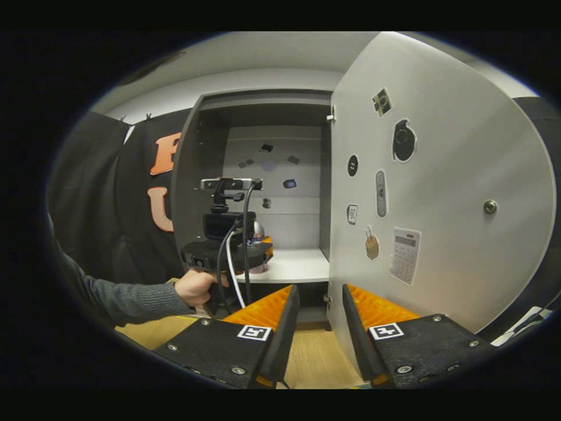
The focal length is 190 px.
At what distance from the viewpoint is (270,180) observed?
75.5 cm

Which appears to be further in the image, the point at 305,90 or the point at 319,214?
the point at 319,214

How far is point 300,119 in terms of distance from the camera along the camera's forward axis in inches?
24.28

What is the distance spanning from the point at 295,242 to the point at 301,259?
0.171m

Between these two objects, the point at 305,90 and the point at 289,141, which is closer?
the point at 305,90

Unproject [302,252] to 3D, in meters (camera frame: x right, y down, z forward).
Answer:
(0.082, 0.182, 0.685)

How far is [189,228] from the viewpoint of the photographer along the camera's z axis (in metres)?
0.479

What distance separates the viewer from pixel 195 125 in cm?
44.3

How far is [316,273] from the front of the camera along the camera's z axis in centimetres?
47.6

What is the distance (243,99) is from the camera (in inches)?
17.61

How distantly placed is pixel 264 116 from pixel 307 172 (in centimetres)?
31.4

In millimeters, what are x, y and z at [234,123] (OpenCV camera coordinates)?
(-199, -384, 645)

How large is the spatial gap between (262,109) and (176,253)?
99.4 centimetres

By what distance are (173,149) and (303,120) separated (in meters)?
0.794

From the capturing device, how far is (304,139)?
2.396 feet

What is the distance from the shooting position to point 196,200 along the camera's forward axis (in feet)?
1.716

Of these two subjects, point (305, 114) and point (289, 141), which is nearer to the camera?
point (305, 114)
